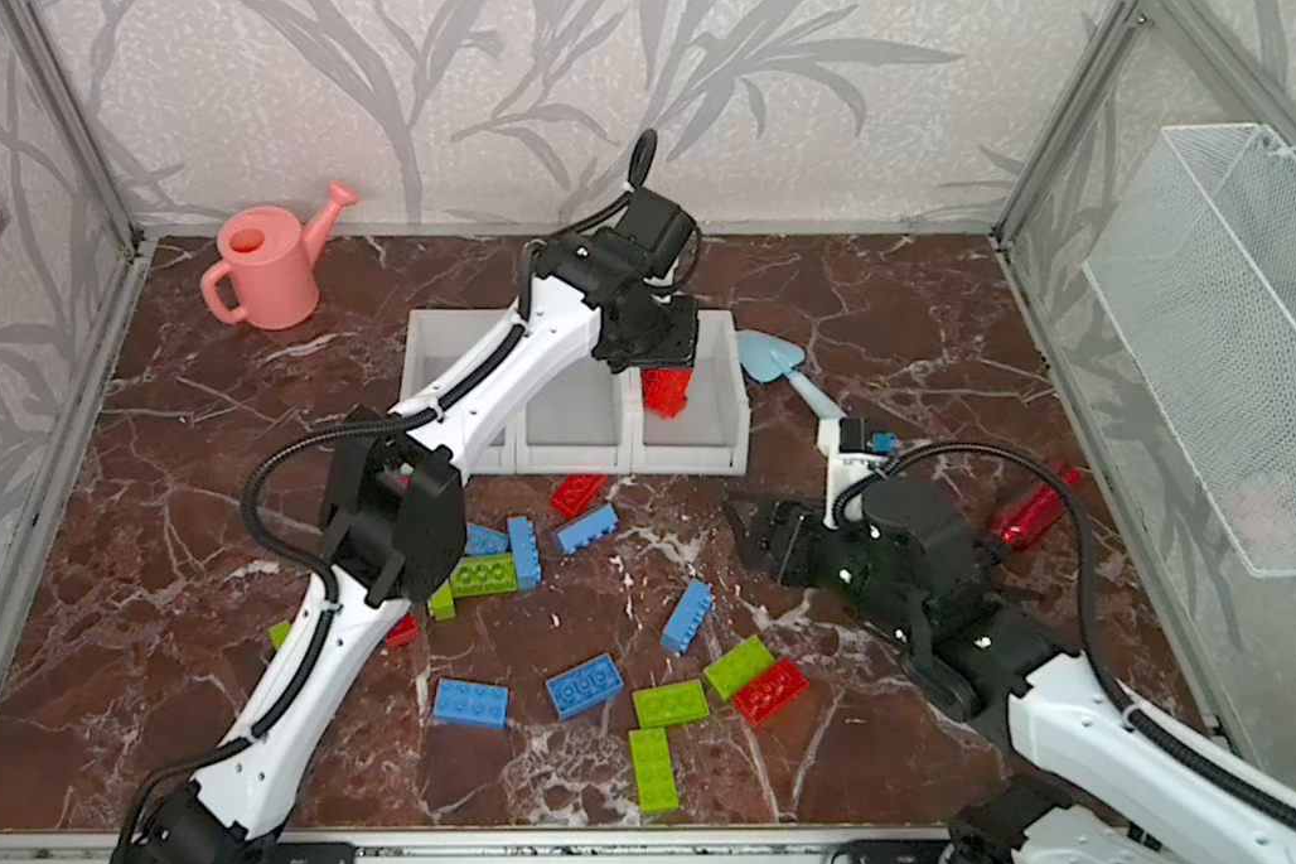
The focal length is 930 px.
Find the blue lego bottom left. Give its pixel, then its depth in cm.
(457, 701), 83.5 cm
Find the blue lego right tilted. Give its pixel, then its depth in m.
(695, 602), 0.881 m
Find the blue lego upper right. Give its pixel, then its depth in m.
(604, 521), 0.936 m
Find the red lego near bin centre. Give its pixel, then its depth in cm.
(575, 496), 96.0 cm
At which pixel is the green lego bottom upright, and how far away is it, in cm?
(651, 749), 81.0 cm
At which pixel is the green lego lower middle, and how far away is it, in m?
(677, 704), 0.840 m
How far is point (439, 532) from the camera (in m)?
0.614
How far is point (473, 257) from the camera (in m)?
1.211
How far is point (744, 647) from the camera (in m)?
0.878
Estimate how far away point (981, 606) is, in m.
0.652
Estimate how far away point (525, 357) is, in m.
0.676
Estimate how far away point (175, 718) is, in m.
0.840
